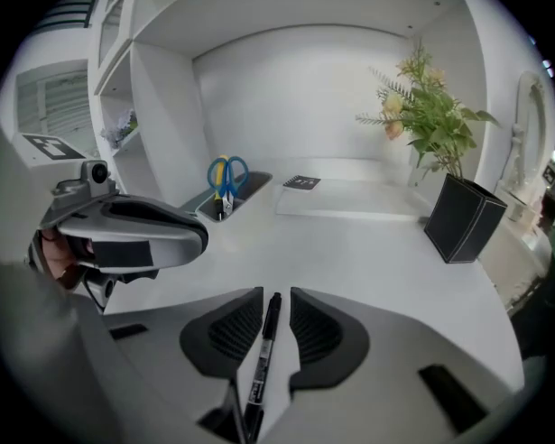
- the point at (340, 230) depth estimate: 228 mm
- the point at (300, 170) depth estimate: 414 mm
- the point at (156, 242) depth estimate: 67 mm
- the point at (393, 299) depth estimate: 120 mm
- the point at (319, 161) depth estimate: 388 mm
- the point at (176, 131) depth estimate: 294 mm
